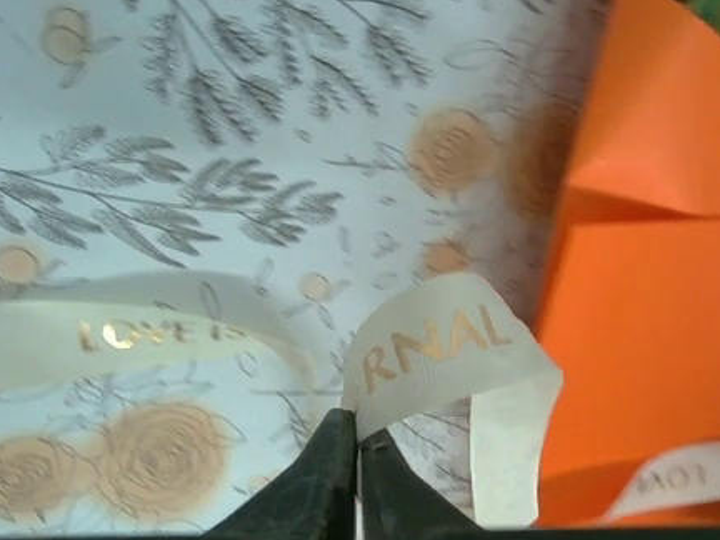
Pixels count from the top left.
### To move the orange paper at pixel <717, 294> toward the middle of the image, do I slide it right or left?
Left

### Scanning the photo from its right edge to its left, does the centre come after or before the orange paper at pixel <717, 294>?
After

